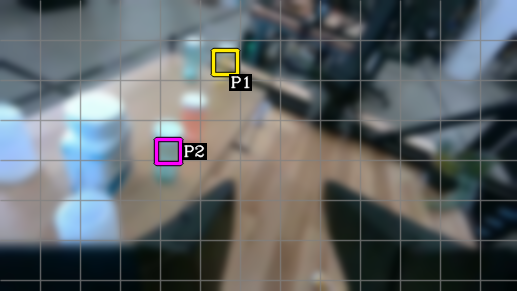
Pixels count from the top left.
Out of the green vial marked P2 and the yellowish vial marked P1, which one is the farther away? The yellowish vial.
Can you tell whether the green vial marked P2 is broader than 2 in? No.
